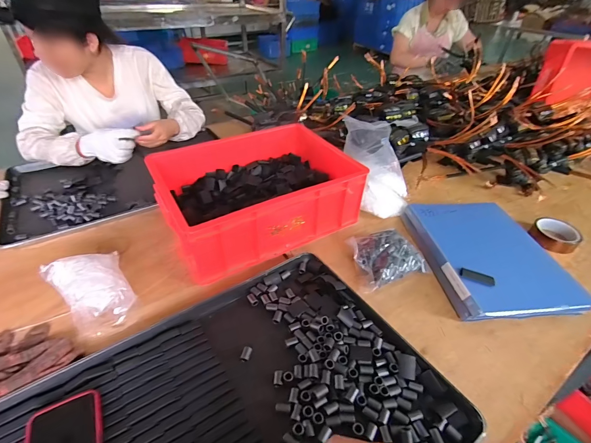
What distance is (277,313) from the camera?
1.791ft

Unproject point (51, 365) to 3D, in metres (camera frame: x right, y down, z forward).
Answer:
(-0.353, 0.209, 0.457)

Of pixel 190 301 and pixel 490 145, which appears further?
pixel 490 145

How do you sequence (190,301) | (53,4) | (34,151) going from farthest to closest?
(34,151) > (53,4) > (190,301)

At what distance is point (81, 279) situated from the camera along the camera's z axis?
50.9cm

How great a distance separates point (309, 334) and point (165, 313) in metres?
0.257

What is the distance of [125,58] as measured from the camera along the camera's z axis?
1.029 meters

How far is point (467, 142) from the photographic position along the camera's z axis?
900 millimetres

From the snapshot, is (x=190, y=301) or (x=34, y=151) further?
(x=34, y=151)

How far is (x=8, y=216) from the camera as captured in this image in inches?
28.53

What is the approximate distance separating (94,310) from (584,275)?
0.973m

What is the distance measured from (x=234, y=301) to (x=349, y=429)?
270 mm

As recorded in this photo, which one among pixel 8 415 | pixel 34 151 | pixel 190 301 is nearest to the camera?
pixel 8 415

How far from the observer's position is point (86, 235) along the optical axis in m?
0.693

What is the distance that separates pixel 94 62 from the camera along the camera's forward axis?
0.933 m

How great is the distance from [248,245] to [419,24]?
2073 mm

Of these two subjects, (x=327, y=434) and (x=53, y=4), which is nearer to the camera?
(x=327, y=434)

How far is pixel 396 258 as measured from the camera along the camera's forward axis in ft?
2.018

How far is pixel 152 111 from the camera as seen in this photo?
114.1 cm

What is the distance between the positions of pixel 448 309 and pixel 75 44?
3.695ft

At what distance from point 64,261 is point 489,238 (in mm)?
834

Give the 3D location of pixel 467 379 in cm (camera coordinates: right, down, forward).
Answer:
(25.9, 23.9, 47.5)

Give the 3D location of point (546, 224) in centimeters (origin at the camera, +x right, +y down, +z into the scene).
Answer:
(59.7, 0.8, 75.1)
